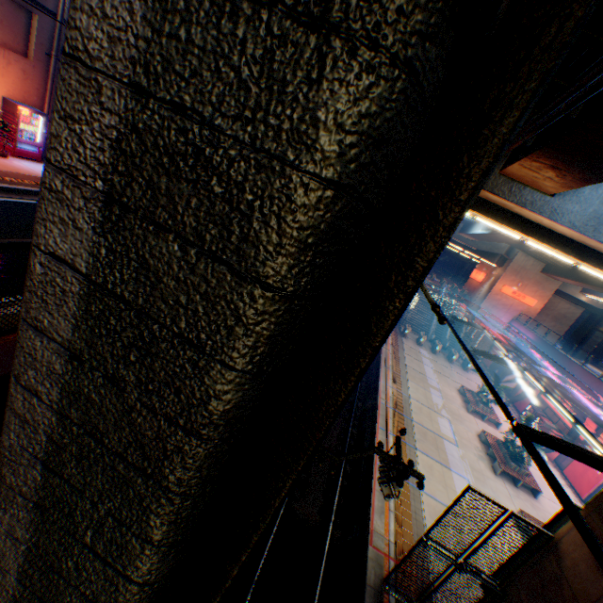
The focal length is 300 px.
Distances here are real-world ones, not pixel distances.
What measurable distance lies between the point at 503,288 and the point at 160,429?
48.1 meters

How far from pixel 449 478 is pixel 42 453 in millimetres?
19680

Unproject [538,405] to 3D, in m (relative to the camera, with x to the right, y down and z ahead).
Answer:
(22.26, 9.78, 28.33)

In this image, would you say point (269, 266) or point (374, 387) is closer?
point (269, 266)

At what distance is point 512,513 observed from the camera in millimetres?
8406

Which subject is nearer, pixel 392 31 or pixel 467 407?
pixel 392 31

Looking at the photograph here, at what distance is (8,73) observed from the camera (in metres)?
11.9

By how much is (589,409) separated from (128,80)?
2157cm

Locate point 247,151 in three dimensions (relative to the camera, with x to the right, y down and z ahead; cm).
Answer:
(-19, -51, 103)

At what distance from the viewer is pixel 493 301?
4128 centimetres

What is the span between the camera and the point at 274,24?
3.04 ft

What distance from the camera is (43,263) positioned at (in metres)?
1.40

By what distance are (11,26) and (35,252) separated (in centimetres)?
1744

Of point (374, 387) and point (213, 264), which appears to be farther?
point (374, 387)

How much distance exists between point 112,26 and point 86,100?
10.6 inches

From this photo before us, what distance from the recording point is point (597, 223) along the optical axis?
1132 centimetres

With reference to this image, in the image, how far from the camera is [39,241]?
4.56 ft

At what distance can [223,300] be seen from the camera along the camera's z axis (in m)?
1.18

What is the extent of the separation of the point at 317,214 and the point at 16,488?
247 centimetres

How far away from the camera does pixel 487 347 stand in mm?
42719

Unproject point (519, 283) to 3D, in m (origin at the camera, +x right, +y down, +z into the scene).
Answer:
(28.64, -2.41, 39.59)

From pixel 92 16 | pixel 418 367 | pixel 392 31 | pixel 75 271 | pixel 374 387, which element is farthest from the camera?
pixel 418 367

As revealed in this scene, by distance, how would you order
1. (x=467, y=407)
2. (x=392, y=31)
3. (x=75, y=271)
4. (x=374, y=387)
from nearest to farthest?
(x=392, y=31) → (x=75, y=271) → (x=374, y=387) → (x=467, y=407)
